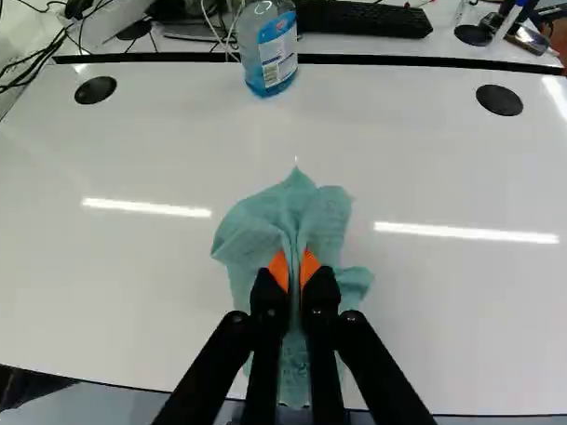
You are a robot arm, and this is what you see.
Prompt: Quick check: how far is the towel at <284, 214> from point <239, 82>?
A. 38.5 centimetres
B. 26.1 centimetres
Response: A. 38.5 centimetres

Prompt: The keyboard at <362, 17> closer than 20 centimetres to the lens?
A. No
B. Yes
Response: A. No

Prompt: Relative to the camera, is the towel at <284, 214> farther off than point <421, 108>?
A. No
B. Yes
Response: A. No

Prompt: Estimate how far from the lens point <239, 82> is.
A. 45.4 centimetres
B. 99.0 centimetres
C. 9.6 centimetres
D. 20.8 centimetres
Response: A. 45.4 centimetres

